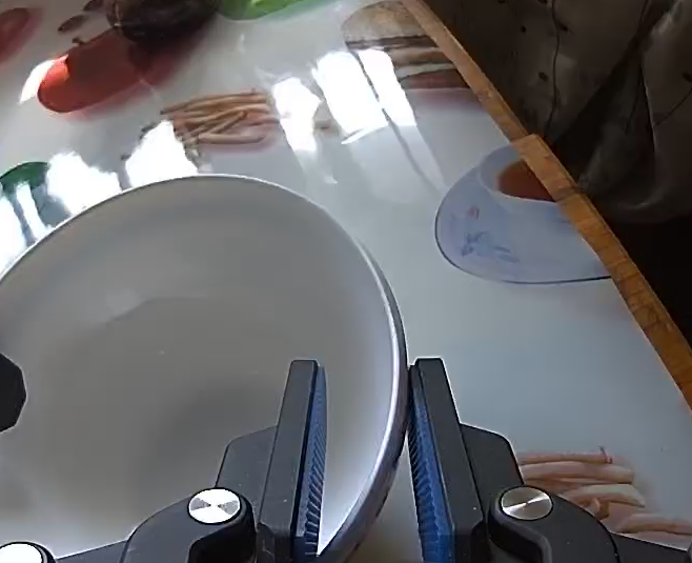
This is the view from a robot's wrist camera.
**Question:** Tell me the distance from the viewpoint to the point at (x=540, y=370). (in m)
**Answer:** 0.167

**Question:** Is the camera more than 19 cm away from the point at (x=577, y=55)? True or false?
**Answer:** True.

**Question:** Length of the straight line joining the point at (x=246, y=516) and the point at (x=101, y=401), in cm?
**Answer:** 9.1

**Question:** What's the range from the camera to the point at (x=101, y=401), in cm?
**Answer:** 15.4

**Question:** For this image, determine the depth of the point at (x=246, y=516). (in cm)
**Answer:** 7.8

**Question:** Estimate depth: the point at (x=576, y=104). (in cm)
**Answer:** 39.8

